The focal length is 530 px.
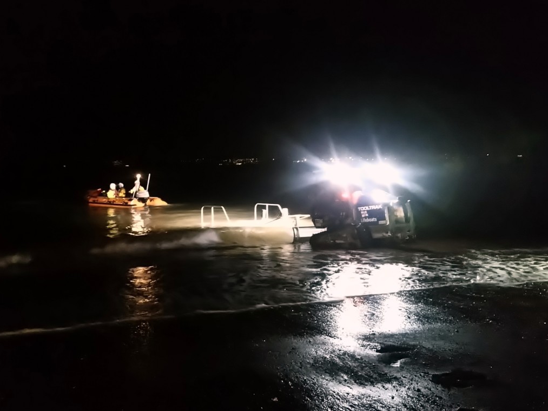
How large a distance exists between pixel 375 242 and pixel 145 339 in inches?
305

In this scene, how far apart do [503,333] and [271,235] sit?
30.7 feet

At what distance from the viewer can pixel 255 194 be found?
4260cm

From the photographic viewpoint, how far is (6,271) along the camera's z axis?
446 inches

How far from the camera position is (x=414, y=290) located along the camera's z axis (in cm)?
864

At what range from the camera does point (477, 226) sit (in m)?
18.1

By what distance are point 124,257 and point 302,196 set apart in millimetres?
27127

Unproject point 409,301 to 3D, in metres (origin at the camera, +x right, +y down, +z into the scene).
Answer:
(2.04, 1.45, 7.98)

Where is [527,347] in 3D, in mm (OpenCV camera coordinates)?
(2838, 1593, 5899)

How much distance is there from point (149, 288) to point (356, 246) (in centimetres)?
553

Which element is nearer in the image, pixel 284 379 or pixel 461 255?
pixel 284 379

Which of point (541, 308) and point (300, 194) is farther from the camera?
point (300, 194)

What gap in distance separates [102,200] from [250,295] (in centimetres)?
2219

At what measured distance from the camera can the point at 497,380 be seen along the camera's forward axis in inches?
199

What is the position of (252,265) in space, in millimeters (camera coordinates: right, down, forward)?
(-448, 1239, 11020)

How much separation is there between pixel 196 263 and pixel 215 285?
7.00ft

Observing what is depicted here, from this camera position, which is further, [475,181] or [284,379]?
[475,181]

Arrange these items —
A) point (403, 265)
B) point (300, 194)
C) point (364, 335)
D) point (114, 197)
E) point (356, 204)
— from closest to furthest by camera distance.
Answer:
point (364, 335) → point (403, 265) → point (356, 204) → point (114, 197) → point (300, 194)

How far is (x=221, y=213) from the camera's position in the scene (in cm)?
2305

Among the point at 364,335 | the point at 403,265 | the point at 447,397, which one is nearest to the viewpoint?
the point at 447,397

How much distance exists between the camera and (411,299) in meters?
8.11

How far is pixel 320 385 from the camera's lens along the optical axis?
4961 millimetres

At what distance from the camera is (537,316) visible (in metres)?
7.08
